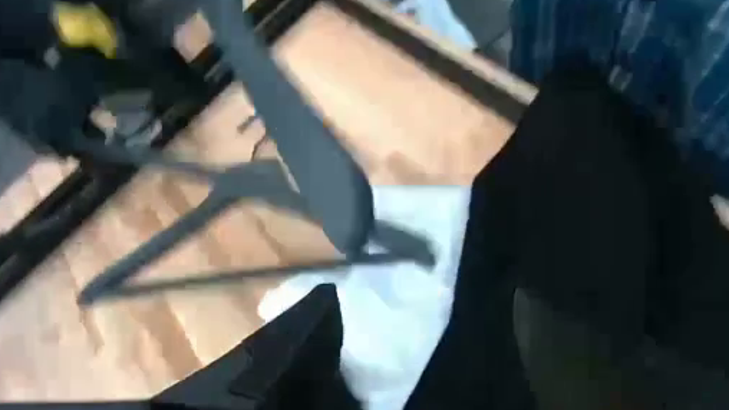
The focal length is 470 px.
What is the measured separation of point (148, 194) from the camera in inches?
24.48

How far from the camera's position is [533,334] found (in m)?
0.09

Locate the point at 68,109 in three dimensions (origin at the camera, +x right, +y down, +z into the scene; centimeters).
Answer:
(-19.7, -6.3, 32.0)

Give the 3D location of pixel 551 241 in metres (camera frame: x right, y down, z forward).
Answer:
(0.144, 0.028, 0.347)

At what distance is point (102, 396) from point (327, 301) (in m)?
0.54

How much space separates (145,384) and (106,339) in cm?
8.9

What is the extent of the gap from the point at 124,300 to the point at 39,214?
0.710 feet

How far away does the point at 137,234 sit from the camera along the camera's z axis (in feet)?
1.96

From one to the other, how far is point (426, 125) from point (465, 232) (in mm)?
152

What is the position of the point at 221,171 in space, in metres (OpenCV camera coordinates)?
(-0.177, -0.042, 0.590)

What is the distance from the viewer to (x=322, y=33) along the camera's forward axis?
637mm

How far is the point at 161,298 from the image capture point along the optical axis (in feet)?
1.75

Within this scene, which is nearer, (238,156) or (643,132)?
(643,132)

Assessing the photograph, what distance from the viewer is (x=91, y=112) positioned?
0.33 metres

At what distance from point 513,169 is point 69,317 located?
54.8cm

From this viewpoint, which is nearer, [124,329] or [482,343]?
[482,343]

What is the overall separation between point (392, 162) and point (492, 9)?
1.08 metres

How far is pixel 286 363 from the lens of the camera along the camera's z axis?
0.214 feet

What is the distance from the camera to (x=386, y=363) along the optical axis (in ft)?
1.22

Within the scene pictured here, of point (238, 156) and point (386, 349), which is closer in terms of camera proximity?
point (386, 349)

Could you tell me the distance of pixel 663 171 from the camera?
0.34 meters
